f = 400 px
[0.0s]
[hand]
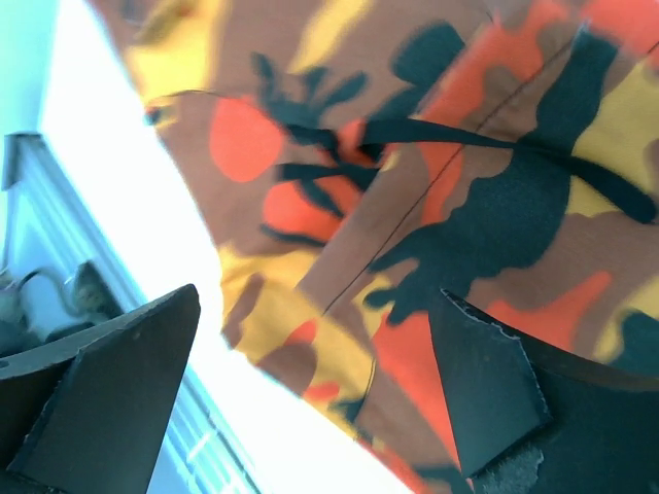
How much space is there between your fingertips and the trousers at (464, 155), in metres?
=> 0.096 m
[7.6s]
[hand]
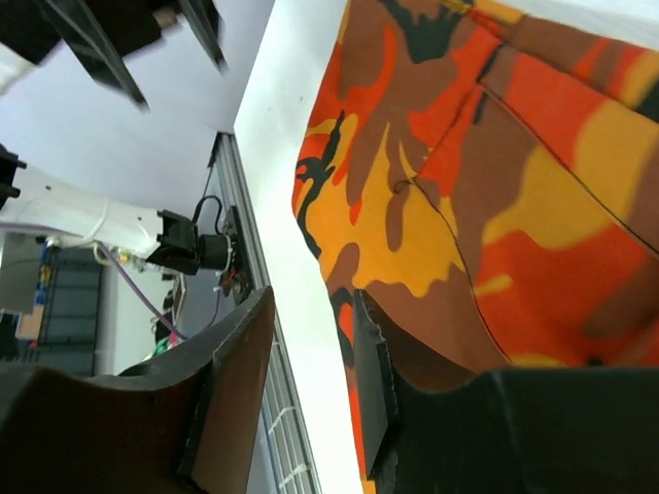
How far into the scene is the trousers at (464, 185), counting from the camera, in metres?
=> 0.231 m
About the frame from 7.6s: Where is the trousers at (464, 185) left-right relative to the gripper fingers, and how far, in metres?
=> Right: 0.083 m
